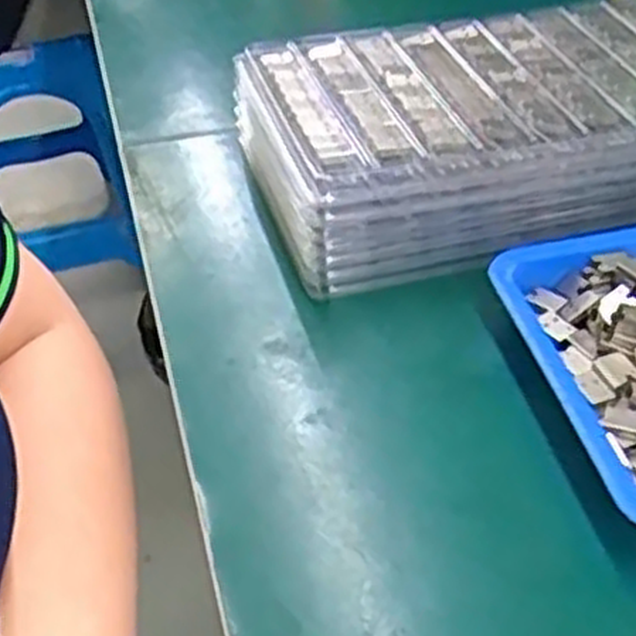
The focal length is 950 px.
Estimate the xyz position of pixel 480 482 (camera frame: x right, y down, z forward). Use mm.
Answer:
(69, 69, 392)

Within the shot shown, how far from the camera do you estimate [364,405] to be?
17.00 inches

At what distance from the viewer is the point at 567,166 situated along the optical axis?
480 millimetres

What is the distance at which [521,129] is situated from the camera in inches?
18.79

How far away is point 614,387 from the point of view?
38.8 centimetres

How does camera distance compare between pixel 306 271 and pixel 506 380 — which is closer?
pixel 506 380

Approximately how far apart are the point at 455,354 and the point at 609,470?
0.355ft

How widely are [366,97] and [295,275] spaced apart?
0.348 ft

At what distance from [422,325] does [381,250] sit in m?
0.044

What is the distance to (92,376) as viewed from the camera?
0.373 m

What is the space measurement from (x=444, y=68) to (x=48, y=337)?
0.281 meters

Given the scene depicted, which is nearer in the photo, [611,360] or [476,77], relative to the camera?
[611,360]

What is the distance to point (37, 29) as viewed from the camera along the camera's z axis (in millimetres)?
1421

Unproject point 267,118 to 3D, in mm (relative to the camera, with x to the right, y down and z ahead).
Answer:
(-26, -105, 509)

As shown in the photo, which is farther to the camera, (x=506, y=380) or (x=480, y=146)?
(x=480, y=146)

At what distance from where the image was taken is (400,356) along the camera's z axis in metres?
0.445

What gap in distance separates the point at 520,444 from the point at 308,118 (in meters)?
0.206

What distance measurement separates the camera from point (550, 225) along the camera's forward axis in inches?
18.65

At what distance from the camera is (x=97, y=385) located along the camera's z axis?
1.218 feet

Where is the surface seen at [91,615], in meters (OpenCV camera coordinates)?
(-0.069, 0.090, 0.284)

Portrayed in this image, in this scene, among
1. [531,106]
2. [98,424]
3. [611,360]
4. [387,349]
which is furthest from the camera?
[531,106]

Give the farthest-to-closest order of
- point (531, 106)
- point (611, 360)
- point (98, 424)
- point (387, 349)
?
1. point (531, 106)
2. point (387, 349)
3. point (611, 360)
4. point (98, 424)

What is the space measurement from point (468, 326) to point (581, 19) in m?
0.249
